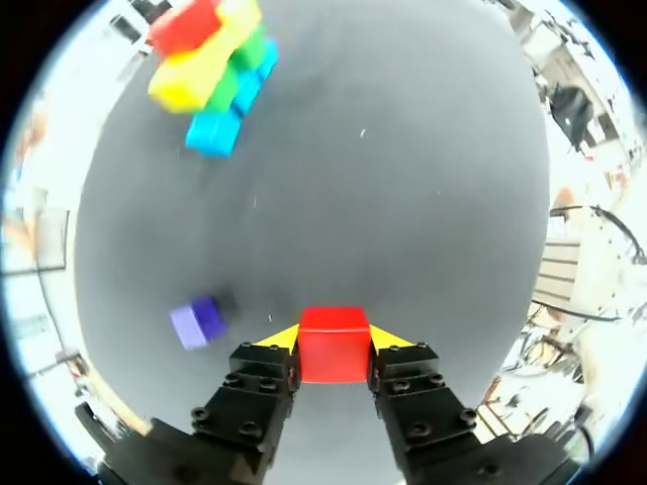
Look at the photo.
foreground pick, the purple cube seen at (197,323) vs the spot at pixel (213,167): the purple cube seen at (197,323)
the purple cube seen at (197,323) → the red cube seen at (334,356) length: 0.10m
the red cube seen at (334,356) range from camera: 0.09m
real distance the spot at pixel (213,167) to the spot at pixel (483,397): 0.35m
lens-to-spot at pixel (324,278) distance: 0.15m
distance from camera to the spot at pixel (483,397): 0.14m
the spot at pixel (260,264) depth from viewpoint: 0.15m
